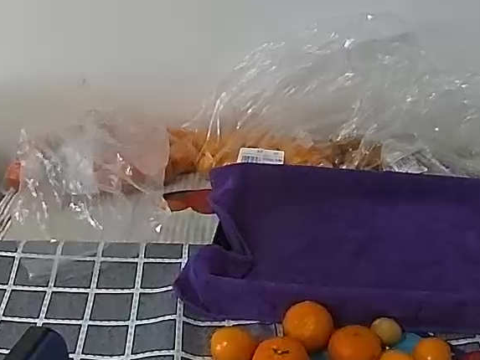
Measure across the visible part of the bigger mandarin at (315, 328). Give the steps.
True size ≈ 4.0 cm
Opposite edges: (288, 309), (330, 339)
Size in the image = √((330 − 288)² + (339 − 309)²) = 52 px
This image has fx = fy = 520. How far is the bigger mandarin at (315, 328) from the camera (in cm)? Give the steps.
Distance from the camera = focal length × true size / size in the image = 520 × 4.0 / 52 = 40.0 cm
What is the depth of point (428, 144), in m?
0.619
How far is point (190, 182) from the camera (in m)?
0.624
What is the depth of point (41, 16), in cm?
61.1
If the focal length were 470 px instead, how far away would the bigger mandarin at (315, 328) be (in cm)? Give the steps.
Distance from the camera = focal length × true size / size in the image = 470 × 4.0 / 52 = 36.2 cm
